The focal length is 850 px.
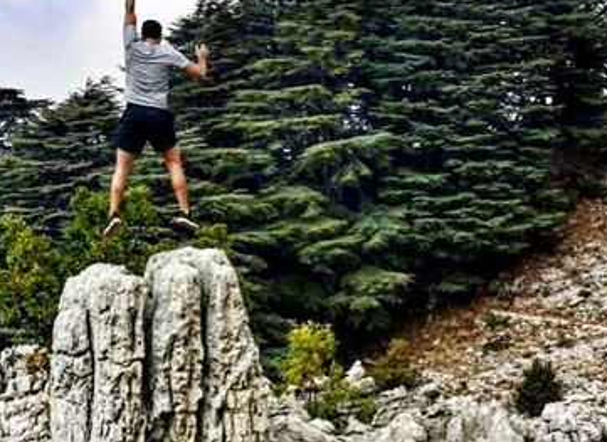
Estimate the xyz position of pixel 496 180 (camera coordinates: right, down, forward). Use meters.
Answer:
(7.20, -1.51, 31.12)

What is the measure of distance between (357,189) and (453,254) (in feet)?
13.7

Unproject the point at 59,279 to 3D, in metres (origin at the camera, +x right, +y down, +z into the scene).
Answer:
(-4.48, 1.07, 16.08)

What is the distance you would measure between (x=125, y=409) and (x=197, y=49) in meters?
4.78

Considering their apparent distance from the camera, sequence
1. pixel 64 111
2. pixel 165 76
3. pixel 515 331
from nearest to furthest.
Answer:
pixel 165 76 < pixel 515 331 < pixel 64 111

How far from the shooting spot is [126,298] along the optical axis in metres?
11.7

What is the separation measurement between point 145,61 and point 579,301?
22.7 m

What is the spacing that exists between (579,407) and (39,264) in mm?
14521

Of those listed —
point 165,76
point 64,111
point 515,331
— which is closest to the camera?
point 165,76

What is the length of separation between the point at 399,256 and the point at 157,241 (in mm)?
12821

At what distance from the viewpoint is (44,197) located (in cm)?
3207

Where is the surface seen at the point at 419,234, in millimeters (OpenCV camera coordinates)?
(4062, 455, 29469)

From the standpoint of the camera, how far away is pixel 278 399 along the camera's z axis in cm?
1732

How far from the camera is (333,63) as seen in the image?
31393 millimetres

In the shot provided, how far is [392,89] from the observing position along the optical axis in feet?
110

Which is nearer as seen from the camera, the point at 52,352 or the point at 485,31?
the point at 52,352

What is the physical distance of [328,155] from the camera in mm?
29464

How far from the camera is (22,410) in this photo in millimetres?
15843

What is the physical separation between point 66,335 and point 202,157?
18.3 meters

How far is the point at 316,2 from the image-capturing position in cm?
3277

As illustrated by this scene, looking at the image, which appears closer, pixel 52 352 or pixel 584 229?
pixel 52 352

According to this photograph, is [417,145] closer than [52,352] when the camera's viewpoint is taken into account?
No

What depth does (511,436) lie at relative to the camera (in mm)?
16974
